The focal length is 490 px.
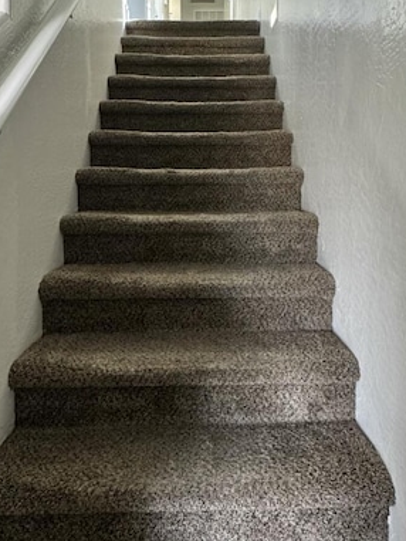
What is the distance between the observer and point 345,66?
4.23ft

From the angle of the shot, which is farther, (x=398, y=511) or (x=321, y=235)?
(x=321, y=235)

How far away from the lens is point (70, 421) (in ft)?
4.33

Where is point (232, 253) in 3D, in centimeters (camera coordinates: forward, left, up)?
(169, -10, 7)

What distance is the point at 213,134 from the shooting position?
208 cm

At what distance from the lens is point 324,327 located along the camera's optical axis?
148 centimetres

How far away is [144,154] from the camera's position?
6.81ft

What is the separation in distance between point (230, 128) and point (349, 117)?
3.51 feet

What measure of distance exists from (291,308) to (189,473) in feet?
1.82

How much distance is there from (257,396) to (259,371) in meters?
0.06

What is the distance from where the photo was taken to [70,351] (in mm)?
1371

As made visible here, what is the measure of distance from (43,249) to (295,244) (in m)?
0.82

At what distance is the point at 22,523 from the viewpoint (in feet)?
3.61

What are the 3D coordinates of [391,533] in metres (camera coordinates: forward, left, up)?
(1.09, -0.39, -0.52)

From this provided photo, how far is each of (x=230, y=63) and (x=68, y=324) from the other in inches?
72.6

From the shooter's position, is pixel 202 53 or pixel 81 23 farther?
pixel 202 53

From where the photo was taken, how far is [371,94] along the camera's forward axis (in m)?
1.10

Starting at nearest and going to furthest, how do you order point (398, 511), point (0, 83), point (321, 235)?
point (0, 83) < point (398, 511) < point (321, 235)

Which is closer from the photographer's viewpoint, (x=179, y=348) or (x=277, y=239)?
(x=179, y=348)

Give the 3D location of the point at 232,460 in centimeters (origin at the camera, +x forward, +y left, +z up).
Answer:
(119, -7, -42)

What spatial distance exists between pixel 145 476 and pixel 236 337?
47 cm

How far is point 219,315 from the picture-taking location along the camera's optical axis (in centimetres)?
151

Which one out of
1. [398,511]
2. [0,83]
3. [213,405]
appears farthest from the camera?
[213,405]
